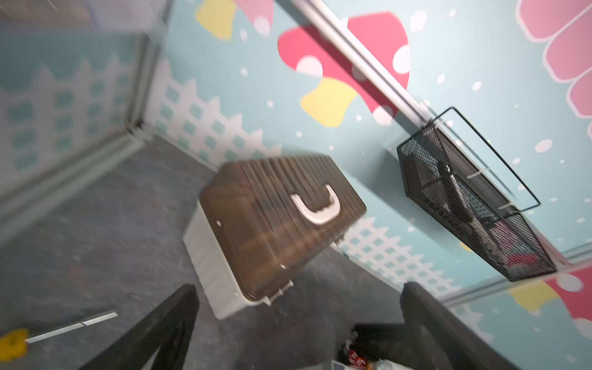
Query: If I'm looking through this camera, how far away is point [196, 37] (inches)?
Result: About 16.7 inches from the camera.
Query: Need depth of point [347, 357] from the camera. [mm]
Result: Point [347, 357] sits about 442 millimeters away.
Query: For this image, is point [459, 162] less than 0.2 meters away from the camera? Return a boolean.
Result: False
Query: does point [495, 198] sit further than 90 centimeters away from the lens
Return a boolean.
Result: False
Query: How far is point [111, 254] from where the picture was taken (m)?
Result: Estimated at 0.326 meters.
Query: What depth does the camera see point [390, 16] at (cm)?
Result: 38.2 centimeters or so.
